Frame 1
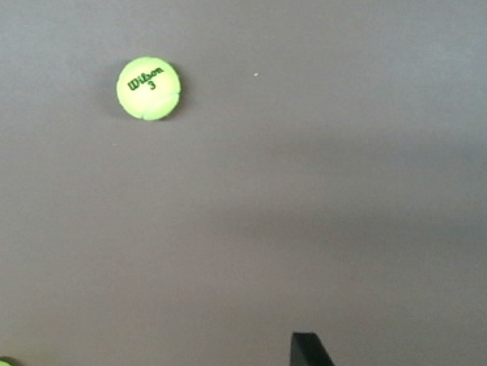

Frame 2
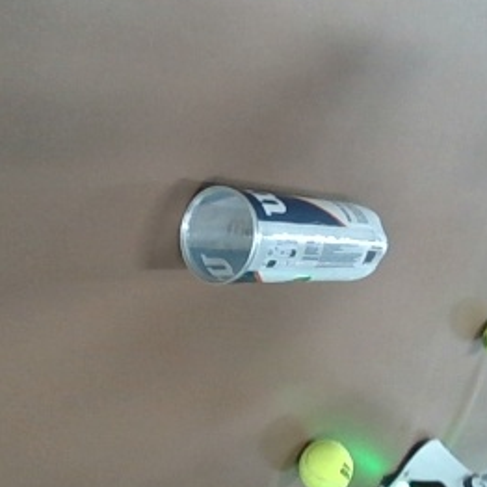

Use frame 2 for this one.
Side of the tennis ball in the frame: right.
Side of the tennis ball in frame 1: left.
